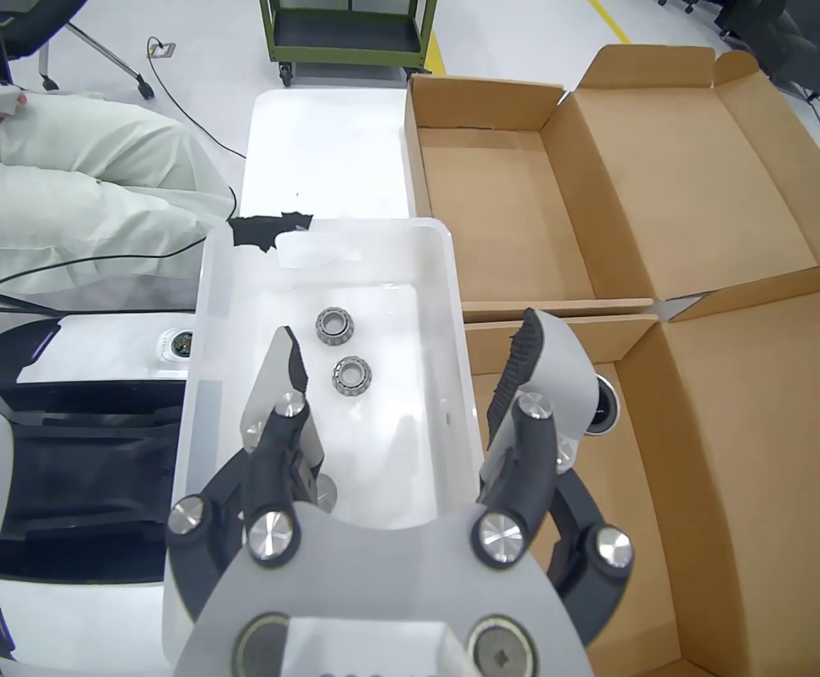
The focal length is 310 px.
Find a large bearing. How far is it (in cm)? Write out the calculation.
Position in the image: (351, 372)
Edges: (332, 376), (371, 376)
Apparent size = 371 − 332 = 39 px
Real size ≈ 3.7 cm
Depth = focal length × real size ÷ apparent size = 310 × 3.7 ÷ 39 = 29.4 cm
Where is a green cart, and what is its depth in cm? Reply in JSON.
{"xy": [297, 34], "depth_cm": 119.5}
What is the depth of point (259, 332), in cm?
31.3
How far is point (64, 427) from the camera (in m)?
0.48
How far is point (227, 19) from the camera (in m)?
1.40
